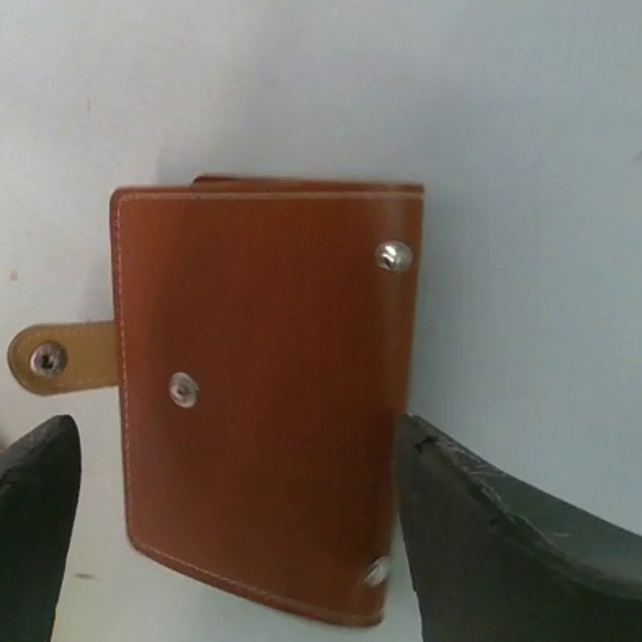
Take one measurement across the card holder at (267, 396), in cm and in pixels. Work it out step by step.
True span: about 10.2 cm
Opposite edges: (191, 578), (224, 175)
Span in the image = sqrt((224 - 191)^2 + (578 - 175)^2) = 404 px
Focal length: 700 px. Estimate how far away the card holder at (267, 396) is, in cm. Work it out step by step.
Distance = focal length * true span / span in the image = 700 * 10.2 / 404 = 17.7 cm
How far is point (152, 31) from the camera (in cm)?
20.4
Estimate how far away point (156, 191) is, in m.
0.17
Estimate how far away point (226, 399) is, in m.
0.17
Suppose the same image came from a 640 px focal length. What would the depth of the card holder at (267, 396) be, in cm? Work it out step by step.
Distance = focal length * true span / span in the image = 640 * 10.2 / 404 = 16.2 cm
